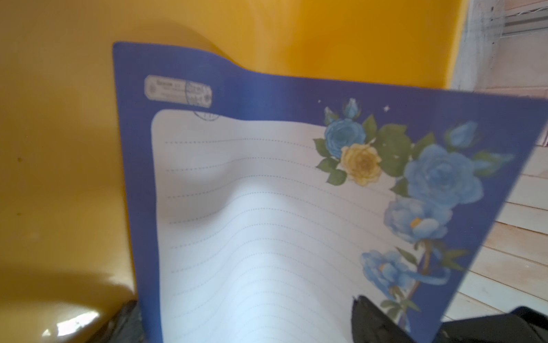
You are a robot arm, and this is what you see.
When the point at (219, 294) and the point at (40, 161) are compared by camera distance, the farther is the point at (219, 294).
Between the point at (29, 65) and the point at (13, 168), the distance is 2.6 cm.
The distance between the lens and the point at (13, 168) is 5.5 cm.
